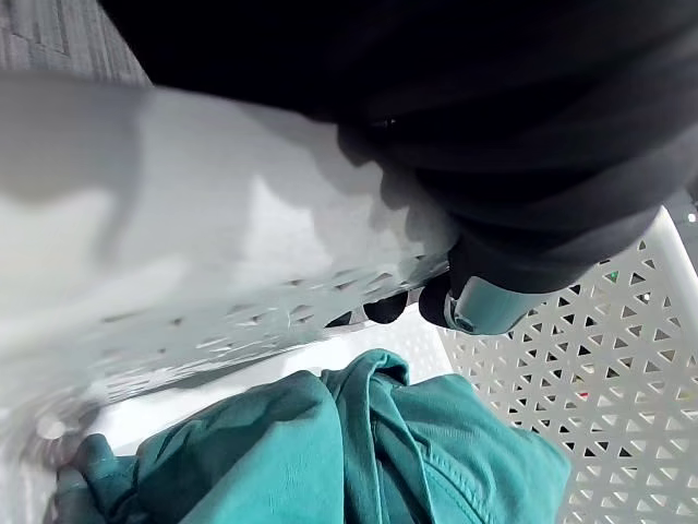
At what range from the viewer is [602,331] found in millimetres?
208

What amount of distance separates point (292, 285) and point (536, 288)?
5.3 centimetres

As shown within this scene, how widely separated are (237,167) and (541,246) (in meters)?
0.056

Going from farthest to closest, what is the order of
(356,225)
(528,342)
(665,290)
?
(528,342) > (665,290) > (356,225)

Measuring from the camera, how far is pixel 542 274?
0.223 feet

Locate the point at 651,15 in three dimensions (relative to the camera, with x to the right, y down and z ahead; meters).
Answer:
(0.033, -0.029, 0.036)

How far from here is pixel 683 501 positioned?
180 millimetres

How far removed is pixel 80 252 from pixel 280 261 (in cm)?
2.6

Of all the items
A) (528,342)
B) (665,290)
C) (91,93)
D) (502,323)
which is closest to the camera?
(91,93)

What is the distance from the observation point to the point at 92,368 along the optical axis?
63mm

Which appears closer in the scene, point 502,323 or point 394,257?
point 394,257

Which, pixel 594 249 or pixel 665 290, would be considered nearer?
pixel 594 249

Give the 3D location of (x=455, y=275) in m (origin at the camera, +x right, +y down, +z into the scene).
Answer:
(0.026, 0.001, 0.086)

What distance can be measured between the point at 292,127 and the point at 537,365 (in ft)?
0.846

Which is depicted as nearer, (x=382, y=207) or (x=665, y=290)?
(x=382, y=207)

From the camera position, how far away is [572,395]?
0.227 meters

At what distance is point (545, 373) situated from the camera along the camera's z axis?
240 millimetres

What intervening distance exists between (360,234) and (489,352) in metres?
0.261

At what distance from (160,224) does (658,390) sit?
0.256 m

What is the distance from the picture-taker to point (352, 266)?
6.3 centimetres

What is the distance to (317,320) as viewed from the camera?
10.6 cm

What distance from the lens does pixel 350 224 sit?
0.192ft

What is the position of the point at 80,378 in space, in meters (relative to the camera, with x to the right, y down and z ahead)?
(-0.055, 0.021, 0.065)
